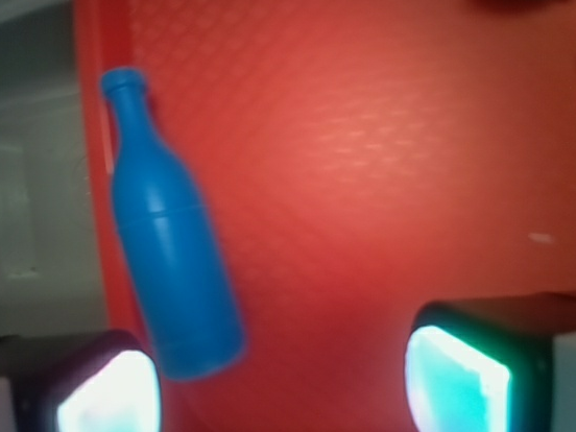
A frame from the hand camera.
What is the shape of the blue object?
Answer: It has a wide, rounded body that tapers to a narrow neck with a small rim at the end.
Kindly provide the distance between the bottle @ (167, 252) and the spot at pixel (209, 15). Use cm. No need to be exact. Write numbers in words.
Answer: Ten centimetres
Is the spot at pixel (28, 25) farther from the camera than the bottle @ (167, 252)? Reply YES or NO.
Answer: YES
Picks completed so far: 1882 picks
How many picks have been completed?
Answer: 1882 picks
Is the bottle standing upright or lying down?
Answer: The bottle is lying on its side.
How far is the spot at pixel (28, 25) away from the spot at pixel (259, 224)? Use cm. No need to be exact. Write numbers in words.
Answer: Fifteen centimetres
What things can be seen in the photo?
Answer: There is a blue bottle on a red textured surface, a grey area at the left, and two gripper fingers with glowing tips at the bottom.
